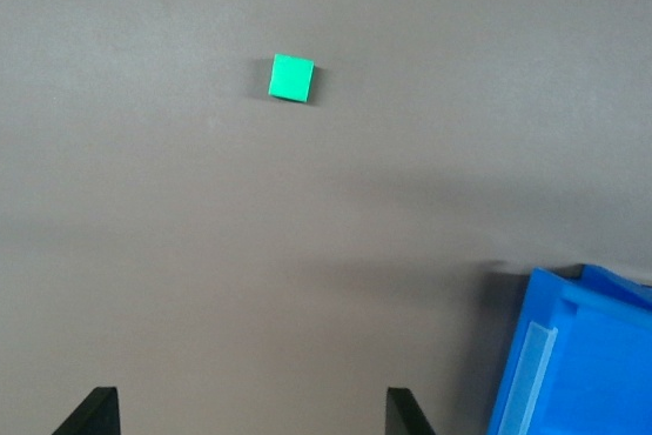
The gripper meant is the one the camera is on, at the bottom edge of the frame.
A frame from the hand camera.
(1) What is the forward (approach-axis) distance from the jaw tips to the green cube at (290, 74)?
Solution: approximately 24.3 cm
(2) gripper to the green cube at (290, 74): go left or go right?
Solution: right
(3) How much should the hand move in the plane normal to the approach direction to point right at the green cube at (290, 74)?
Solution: right: 2.0 cm / up: 18.7 cm
